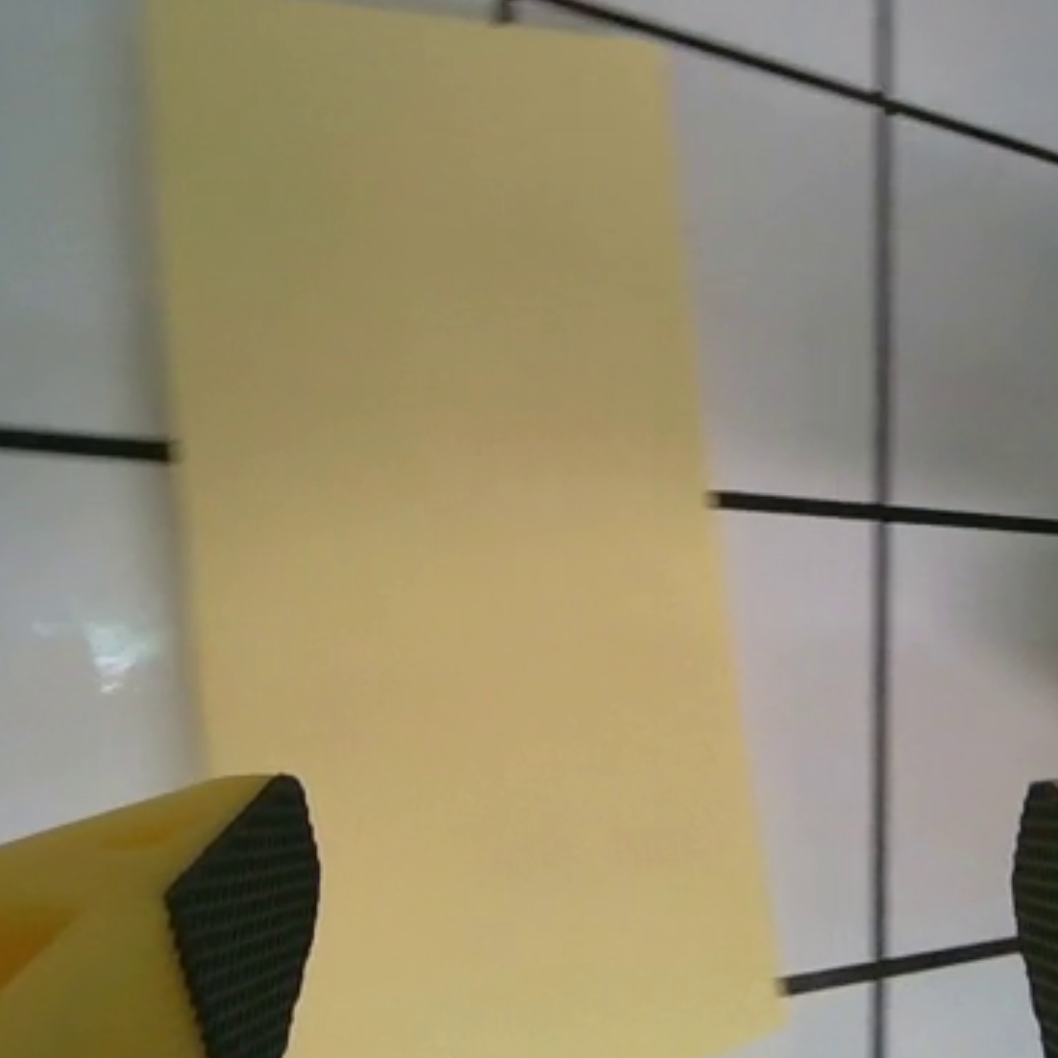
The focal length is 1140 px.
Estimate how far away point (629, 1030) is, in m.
0.217
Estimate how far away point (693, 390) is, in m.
0.240
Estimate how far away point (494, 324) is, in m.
0.219
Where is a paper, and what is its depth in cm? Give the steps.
Position in the image: (439, 529)
Opposite edges: (187, 570), (704, 503)
Span in pixels = √((704 − 187)² + (570 − 503)²) = 521 px
Physical span ≈ 10.1 cm
Depth = focal length × physical span / span in pixels = 1140 × 10.1 / 521 = 22.1 cm
